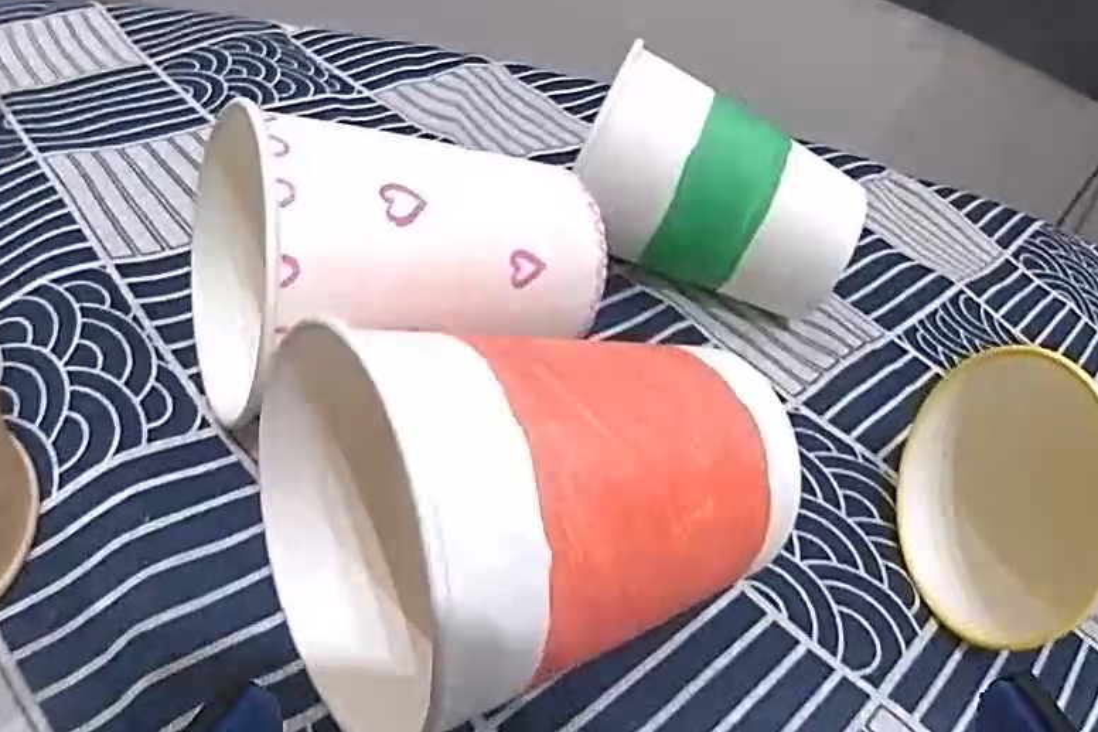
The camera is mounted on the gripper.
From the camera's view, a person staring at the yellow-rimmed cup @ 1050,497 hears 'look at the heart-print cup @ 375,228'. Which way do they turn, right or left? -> left
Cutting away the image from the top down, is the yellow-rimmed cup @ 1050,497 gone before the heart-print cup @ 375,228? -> no
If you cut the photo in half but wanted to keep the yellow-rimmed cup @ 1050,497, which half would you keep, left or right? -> right
